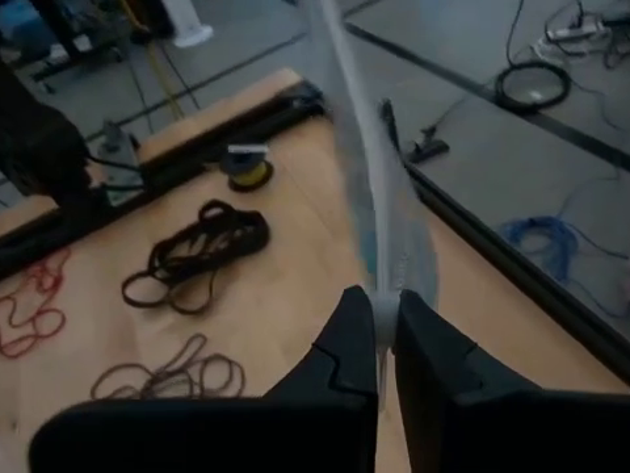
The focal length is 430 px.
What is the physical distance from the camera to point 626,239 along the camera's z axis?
45.53 inches

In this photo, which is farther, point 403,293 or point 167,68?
point 167,68

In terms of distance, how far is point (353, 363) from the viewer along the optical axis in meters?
0.067

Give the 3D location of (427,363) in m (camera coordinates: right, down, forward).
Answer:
(0.018, 0.020, 0.067)

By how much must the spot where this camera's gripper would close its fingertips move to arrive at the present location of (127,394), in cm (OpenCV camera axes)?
(-19.8, 13.5, 31.1)

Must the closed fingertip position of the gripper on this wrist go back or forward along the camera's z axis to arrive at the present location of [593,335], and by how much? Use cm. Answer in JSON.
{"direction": "forward", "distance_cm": 21.5}

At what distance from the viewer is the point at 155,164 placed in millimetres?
667

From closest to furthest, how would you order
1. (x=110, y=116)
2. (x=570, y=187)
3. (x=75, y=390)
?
1. (x=75, y=390)
2. (x=570, y=187)
3. (x=110, y=116)

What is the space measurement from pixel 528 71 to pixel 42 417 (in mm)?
2013

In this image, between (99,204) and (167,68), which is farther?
(167,68)

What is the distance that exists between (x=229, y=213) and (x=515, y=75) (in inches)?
68.32

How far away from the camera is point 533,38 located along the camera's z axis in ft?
6.452

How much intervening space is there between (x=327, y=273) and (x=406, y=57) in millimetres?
2037

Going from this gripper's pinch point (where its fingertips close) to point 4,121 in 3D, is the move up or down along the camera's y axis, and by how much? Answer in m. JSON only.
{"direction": "up", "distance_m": 0.147}

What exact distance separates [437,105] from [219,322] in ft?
5.404

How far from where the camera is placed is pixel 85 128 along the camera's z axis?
2.597 metres

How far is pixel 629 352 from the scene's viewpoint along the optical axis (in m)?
0.305

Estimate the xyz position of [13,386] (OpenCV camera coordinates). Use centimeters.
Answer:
(-32.1, 16.1, 46.5)

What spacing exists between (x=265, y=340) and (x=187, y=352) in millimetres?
84

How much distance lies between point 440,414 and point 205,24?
3711 millimetres

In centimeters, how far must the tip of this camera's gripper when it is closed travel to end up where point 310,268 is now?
35.6

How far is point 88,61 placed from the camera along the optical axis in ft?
10.894

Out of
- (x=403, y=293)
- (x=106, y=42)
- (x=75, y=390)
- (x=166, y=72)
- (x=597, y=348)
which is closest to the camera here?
(x=403, y=293)

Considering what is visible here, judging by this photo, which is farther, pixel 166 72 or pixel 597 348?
pixel 166 72

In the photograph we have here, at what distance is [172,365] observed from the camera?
42.9 centimetres

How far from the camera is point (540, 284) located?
0.363 meters

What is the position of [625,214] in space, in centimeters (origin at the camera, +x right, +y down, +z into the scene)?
(92.8, -6.5, 121.2)
